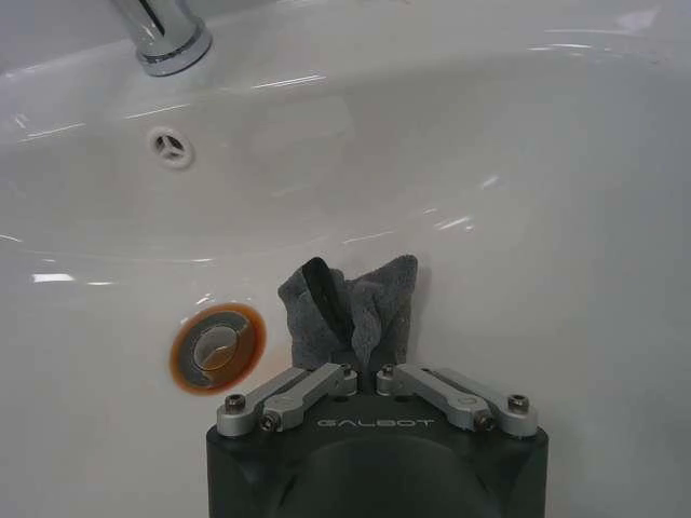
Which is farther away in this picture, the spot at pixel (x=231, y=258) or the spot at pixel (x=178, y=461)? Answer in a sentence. Between the spot at pixel (x=231, y=258) and the spot at pixel (x=178, y=461), the one lying at greater depth is the spot at pixel (x=231, y=258).
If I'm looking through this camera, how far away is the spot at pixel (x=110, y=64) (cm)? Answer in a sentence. The spot at pixel (x=110, y=64) is at a depth of 27.4 centimetres.
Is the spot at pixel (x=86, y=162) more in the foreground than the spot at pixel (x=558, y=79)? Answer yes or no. no
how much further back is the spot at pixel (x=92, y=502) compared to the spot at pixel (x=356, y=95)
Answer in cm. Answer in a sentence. Along the optical axis, the spot at pixel (x=92, y=502) lies beyond the spot at pixel (x=356, y=95) by 3.6 centimetres.
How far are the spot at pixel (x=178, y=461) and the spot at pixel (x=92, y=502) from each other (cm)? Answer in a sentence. A straight line from the spot at pixel (x=178, y=461) to the spot at pixel (x=92, y=502) would be 5.8 centimetres long.
